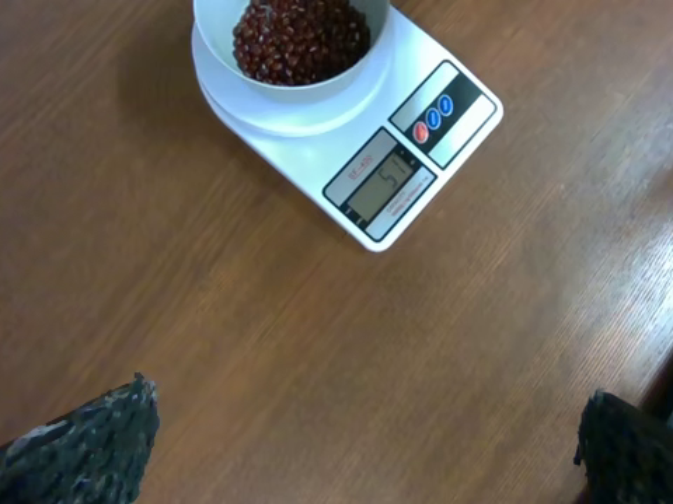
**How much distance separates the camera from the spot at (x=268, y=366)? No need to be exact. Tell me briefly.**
Close to 0.33 m.

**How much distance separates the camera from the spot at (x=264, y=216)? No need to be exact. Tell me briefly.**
Close to 0.35 m.

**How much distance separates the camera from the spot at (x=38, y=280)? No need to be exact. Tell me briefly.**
Close to 0.35 m.

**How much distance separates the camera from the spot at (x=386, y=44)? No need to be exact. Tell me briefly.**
Close to 0.33 m.

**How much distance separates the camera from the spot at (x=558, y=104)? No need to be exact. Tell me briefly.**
Close to 0.35 m.

